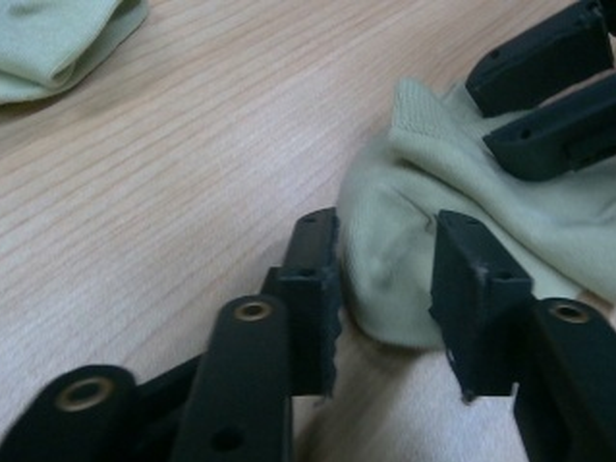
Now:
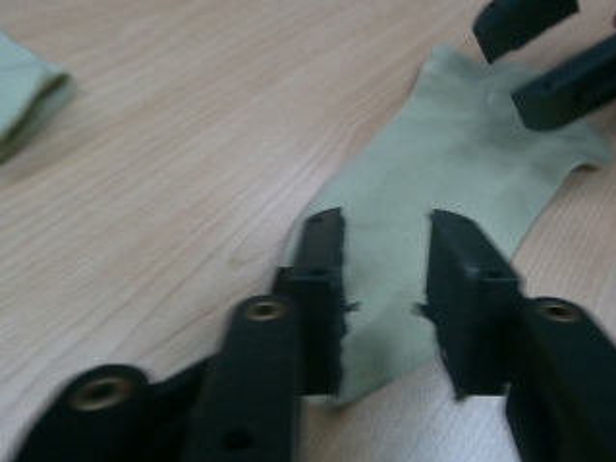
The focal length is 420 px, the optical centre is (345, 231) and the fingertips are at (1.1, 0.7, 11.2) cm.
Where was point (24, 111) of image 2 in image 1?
[99, 31]
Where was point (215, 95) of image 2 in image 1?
[308, 33]
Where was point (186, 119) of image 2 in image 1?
[278, 58]
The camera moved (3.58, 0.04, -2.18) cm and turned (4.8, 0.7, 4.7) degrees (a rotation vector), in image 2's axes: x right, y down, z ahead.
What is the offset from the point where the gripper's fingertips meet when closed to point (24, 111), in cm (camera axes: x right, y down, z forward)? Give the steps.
Same point in image 1: (99, 31)
Lens distortion: small
Corrected for the turn = (99, 31) rotated by (-4.8, -0.7, -4.7) degrees = (87, 91)
Parallax in x = 87 − 24 = 63 px
Pixels from centre = 87 − 345 = -258 px
Depth = (focal length × move right − pixels from centre × move ahead) ÷ parallax = (420 × 3.58 − (-258) × (-2.18)) ÷ 63 = (1503.6 − 562.44) ÷ 63 = 941.16 ÷ 63 = 14.9 cm
Right of the camera ≈ -11.6 cm
Down from the camera ≈ -4.3 cm
Offset = (right, down, depth) − fingertips = (-11.6, -4.3, 14.9) − (1.1, 0.7, 11.2) = (-12.7, -5.0, 3.7) cm
If I closed now, would that point be between the fingertips? no
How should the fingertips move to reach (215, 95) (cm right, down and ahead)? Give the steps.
Same point in image 1: (308, 33)
Lens distortion: small
Corrected for the turn = (308, 33) rotated by (-4.8, -0.7, -4.7) degrees = (290, 78)
Parallax in x = 290 − 215 = 75 px
Pixels from centre = 290 − 345 = -55 px
Depth = (focal length × move right − pixels from centre × move ahead) ÷ parallax = (420 × 3.58 − (-55) × (-2.18)) ÷ 75 = (1503.6 − 119.9) ÷ 75 = 1383.7 ÷ 75 = 18.4 cm
Right of the camera = (x − centre x) × depth ÷ focal length = (215 − 345) × 18.4 ÷ 420 = -5.7 cm
Down from the camera = (y − centre y) × depth ÷ focal length = (95 − 231) × 18.4 ÷ 420 = -6.0 cm
Offset = (right, down, depth) − fingertips = (-5.7, -6.0, 18.4) − (1.1, 0.7, 11.2) = (-6.8, -6.7, 7.2) cm
If I closed now, would that point be between the fingertips? no
